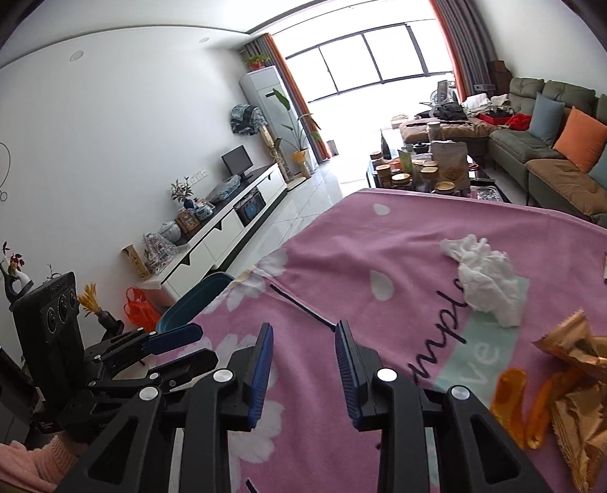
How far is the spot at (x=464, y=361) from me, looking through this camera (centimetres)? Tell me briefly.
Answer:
From the lens, the spot at (x=464, y=361) is about 14.2 centimetres away.
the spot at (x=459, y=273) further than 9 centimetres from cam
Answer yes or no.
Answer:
Yes.
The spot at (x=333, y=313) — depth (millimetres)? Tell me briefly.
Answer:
The camera sees the spot at (x=333, y=313) at a depth of 234 millimetres.
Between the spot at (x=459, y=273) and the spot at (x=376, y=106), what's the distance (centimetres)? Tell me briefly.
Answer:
Taking depth into account, the spot at (x=459, y=273) and the spot at (x=376, y=106) are 481.5 centimetres apart.
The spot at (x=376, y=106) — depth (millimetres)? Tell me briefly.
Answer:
The estimated depth of the spot at (x=376, y=106) from the camera is 4013 millimetres.
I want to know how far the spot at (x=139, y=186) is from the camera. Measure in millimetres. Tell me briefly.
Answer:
From the viewpoint of this photo, the spot at (x=139, y=186) is 1656 millimetres away.
